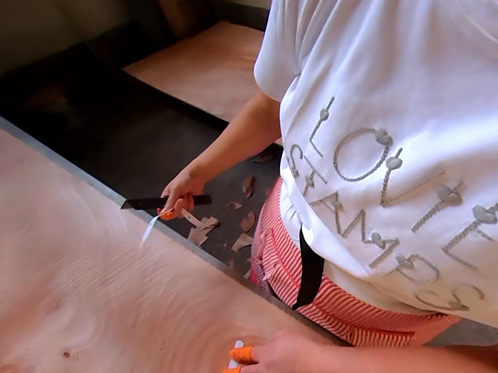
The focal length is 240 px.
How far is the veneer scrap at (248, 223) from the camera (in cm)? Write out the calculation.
Endpoints: (255, 214), (241, 228)
Real span ≈ 11.9 cm
Span in pixels = √((255 − 241)² + (228 − 214)²) = 20 px
Distance from the camera = focal length × real span ÷ span in pixels = 240 × 11.9 ÷ 20 = 142.8 cm
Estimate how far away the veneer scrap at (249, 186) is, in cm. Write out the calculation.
Endpoints: (251, 175), (247, 197)
Real span ≈ 14.4 cm
Span in pixels = √((251 − 247)² + (197 − 175)²) = 22 px
Distance from the camera = focal length × real span ÷ span in pixels = 240 × 14.4 ÷ 22 = 157.1 cm
